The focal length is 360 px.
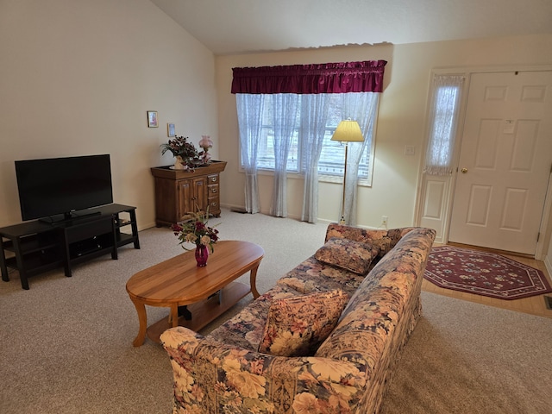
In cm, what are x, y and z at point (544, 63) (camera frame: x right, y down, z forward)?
(290, -155, 385)

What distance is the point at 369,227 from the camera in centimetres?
515

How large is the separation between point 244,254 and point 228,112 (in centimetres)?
362

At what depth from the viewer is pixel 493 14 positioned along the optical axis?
12.0 ft

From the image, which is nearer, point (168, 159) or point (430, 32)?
point (430, 32)

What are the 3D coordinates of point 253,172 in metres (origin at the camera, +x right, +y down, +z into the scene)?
(-0.38, -0.56, 5.85)

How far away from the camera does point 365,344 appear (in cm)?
123

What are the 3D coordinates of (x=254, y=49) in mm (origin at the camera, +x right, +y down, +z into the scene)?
(-330, -2360, 5348)

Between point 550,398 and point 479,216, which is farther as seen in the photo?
point 479,216

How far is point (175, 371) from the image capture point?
1.47 m

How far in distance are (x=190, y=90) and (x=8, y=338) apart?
4.03 meters

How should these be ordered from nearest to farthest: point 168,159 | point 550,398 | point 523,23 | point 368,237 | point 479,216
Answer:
point 550,398 → point 368,237 → point 523,23 → point 479,216 → point 168,159

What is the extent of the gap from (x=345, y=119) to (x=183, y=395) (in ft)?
13.8

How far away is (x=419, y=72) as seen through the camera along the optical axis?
14.5ft

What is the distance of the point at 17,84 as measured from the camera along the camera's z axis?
135 inches

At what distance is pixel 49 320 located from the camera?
2.72 m

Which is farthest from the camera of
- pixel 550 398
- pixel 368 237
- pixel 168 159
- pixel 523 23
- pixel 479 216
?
pixel 168 159

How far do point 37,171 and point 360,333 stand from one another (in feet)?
11.2

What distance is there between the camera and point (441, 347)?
249cm

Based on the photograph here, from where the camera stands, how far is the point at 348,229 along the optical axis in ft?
10.2

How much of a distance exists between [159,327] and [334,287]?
4.16 ft

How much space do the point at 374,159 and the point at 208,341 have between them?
406 cm
